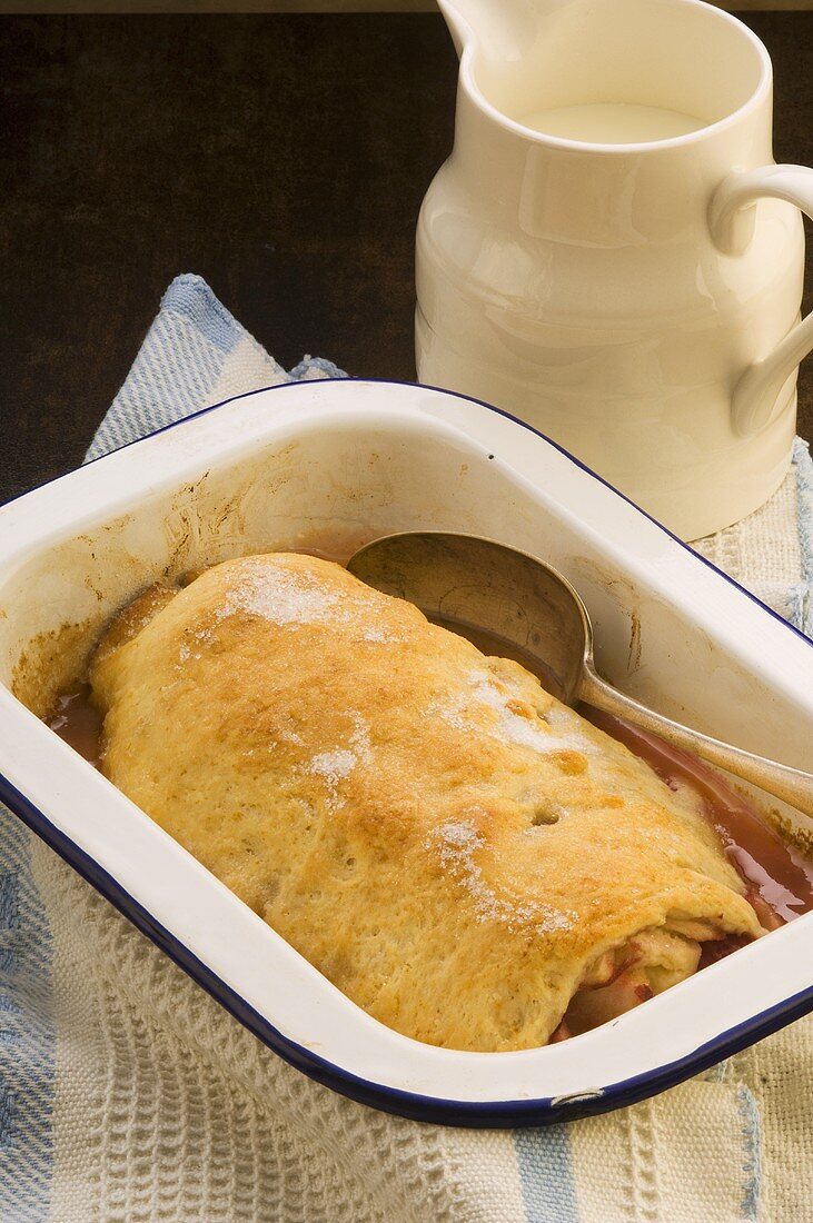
<question>Depth reading at point (626,843)? (Unit: inches) Number only.</question>
<answer>24.9</answer>
<question>How far off is the baked pastry roll from whoever took this picture? (Unit: inches) Number only.</question>
<answer>25.1</answer>
<question>From this vantage point, how far off is point (69,801)? (Unit: inches) Number only.</question>
<answer>25.2</answer>
<question>Checking: how far is point (516,542) from the baked pastry roll at (408,804)? (Unit: inches) Number only.</question>
<answer>5.2</answer>
<question>Calculate the distance from point (626,843) to point (69,801). (Unit: inches) Number only.</question>
<answer>5.9</answer>
